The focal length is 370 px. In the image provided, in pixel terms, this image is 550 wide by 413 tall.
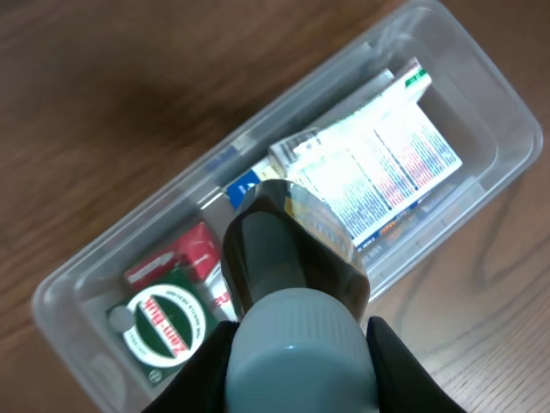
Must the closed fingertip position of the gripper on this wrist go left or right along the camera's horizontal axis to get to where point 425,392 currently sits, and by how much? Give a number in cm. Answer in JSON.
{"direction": "right", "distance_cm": 2.2}

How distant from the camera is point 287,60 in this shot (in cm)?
33.5

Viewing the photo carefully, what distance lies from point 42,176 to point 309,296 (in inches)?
12.67

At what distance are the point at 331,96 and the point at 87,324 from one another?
23.8 centimetres

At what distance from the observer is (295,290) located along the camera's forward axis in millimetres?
86

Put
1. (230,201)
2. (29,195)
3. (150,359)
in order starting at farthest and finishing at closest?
(29,195) → (230,201) → (150,359)

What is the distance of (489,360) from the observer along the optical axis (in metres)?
0.323

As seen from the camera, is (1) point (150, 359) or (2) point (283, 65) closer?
(1) point (150, 359)

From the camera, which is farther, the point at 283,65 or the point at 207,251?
the point at 283,65

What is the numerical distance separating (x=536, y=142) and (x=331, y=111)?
0.481ft

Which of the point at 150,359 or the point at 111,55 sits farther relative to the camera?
the point at 111,55

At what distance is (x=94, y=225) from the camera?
324 millimetres

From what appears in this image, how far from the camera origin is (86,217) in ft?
1.063

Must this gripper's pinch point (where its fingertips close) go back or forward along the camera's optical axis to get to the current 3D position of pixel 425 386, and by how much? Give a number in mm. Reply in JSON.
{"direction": "back", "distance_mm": 32}

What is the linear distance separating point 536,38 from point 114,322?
44.1cm

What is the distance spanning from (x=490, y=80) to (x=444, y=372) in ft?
0.802

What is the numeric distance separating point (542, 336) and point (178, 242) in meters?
0.332

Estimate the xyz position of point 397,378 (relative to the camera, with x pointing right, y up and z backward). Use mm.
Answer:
(22, -31, -67)

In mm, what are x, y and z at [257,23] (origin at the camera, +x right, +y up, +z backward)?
(-16, 166, -337)

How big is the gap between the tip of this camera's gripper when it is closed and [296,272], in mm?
17

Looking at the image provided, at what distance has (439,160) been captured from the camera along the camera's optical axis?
0.981 feet

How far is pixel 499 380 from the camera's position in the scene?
0.322 meters

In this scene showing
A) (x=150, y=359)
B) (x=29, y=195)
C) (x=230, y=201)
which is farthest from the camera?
(x=29, y=195)

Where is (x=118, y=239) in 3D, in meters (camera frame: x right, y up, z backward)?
(-0.095, -0.020, -0.231)

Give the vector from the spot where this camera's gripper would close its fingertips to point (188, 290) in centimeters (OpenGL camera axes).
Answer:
(-6.2, -2.4, -16.2)

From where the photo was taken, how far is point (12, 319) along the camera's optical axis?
318 millimetres

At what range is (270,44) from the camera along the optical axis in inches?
13.23
